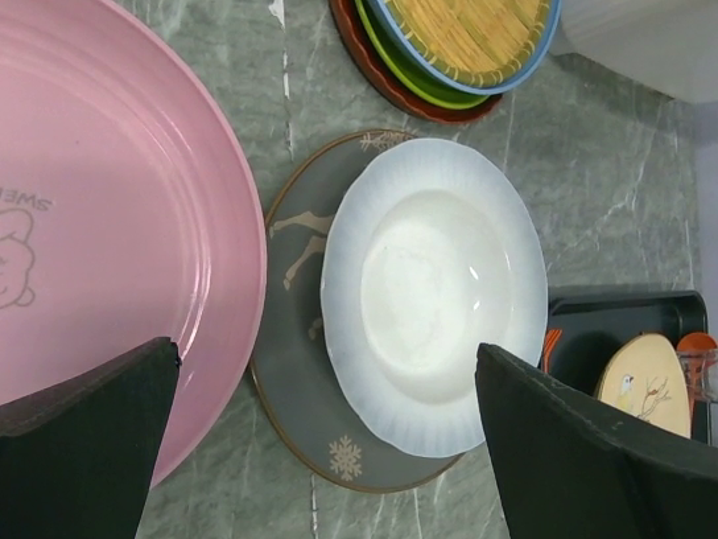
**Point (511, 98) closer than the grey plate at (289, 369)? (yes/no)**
No

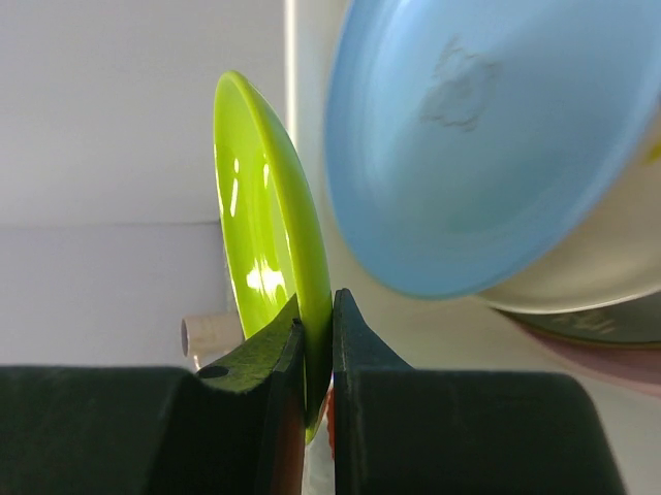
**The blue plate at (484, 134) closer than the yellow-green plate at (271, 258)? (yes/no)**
Yes

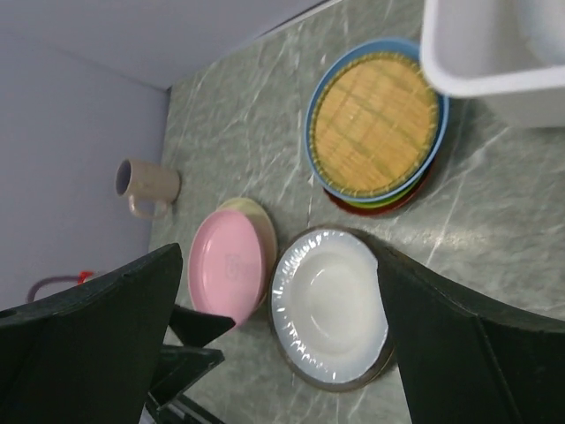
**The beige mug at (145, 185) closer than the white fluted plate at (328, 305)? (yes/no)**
No

